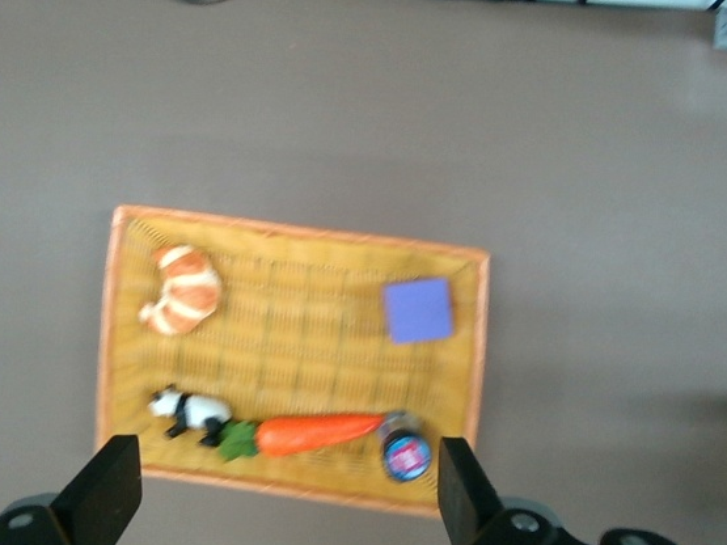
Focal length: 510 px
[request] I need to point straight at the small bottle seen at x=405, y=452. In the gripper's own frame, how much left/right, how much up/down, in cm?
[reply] right: 9.3 cm and down: 14.2 cm
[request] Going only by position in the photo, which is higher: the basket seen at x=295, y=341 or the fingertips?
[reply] the basket seen at x=295, y=341
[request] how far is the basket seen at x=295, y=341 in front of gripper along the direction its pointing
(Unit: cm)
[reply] 42.6 cm
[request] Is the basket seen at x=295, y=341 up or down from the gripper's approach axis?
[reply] down
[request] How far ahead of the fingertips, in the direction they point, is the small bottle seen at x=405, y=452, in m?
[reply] 0.325 m
